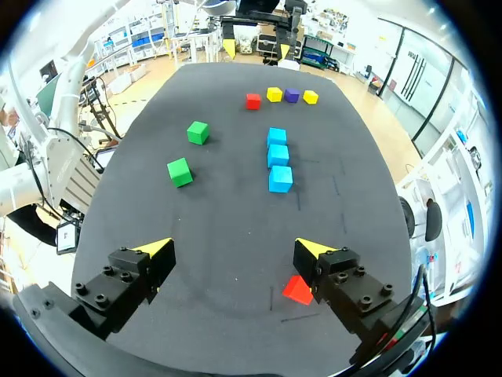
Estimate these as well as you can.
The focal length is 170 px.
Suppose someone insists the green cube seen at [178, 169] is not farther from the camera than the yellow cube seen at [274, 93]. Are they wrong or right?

Right

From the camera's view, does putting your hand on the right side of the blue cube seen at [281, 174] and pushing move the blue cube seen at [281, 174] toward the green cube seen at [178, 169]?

Yes

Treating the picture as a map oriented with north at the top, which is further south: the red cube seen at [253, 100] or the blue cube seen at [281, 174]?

The blue cube

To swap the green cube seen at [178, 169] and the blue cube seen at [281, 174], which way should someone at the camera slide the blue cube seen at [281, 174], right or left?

Left

